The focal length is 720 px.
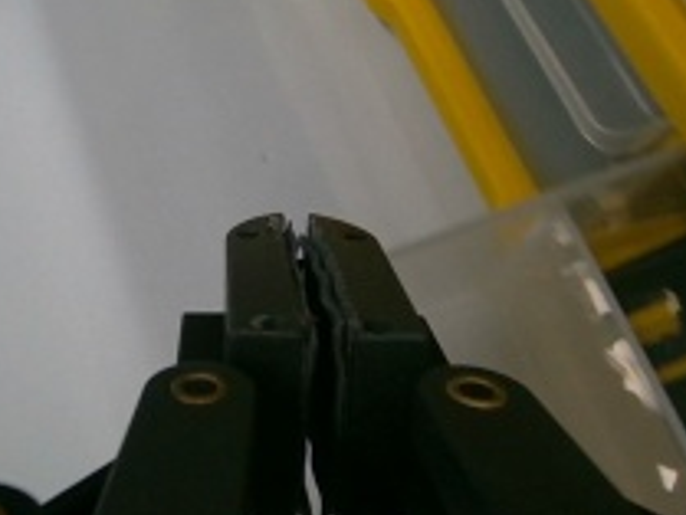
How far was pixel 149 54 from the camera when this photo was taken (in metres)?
0.268

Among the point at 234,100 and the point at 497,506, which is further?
the point at 234,100

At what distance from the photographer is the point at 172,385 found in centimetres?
7.0

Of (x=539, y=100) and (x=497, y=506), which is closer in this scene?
(x=497, y=506)

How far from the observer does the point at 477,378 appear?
0.246ft

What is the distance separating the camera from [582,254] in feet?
0.495

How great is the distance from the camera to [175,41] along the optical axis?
27.0 cm

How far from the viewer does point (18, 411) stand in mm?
230

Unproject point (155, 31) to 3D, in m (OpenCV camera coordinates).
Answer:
(-0.074, -0.090, 0.271)

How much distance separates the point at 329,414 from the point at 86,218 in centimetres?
19.4

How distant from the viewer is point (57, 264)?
0.244 meters

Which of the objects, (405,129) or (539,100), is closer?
(539,100)

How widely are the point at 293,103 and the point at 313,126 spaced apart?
0.039 ft

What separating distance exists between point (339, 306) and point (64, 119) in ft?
0.699

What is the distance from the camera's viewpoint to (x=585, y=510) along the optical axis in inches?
2.32

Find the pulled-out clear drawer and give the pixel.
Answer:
[530,319]

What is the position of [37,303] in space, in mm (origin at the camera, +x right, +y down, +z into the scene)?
(-108, 17, 240)

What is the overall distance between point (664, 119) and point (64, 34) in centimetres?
22.0
